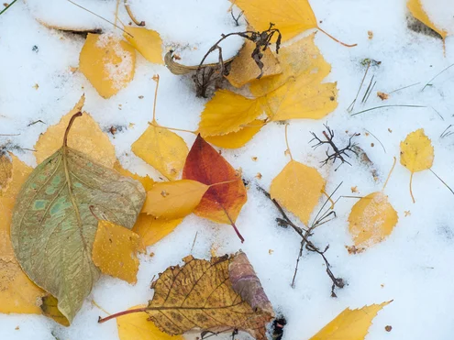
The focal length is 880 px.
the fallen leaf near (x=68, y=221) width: 2.3 in.
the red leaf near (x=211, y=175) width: 1.2 in.
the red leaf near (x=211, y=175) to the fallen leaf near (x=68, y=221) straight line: 3.0 in.
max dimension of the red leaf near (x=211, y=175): 2.2 in.
